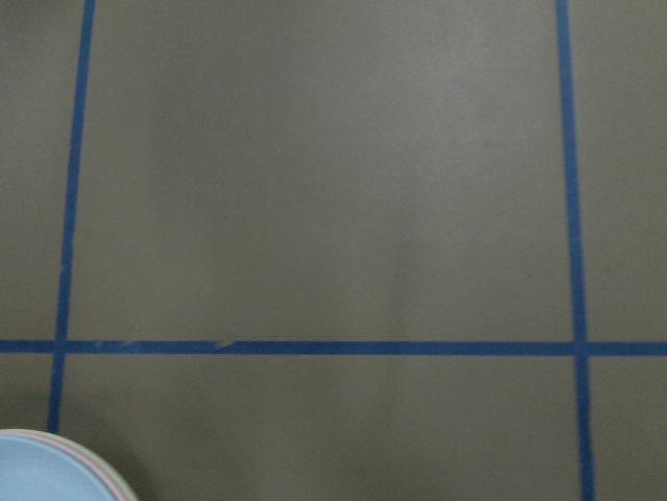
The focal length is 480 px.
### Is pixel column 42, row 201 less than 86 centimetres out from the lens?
Yes.

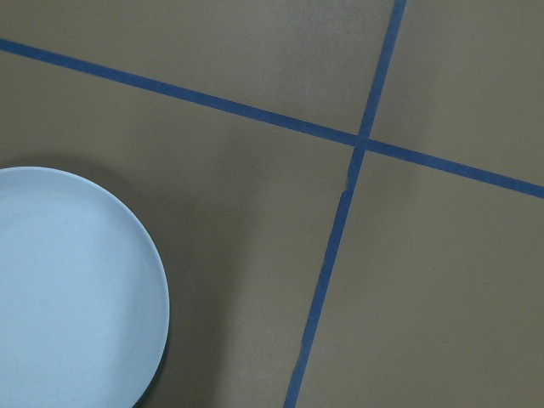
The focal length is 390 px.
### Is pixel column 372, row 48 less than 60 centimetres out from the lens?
Yes.

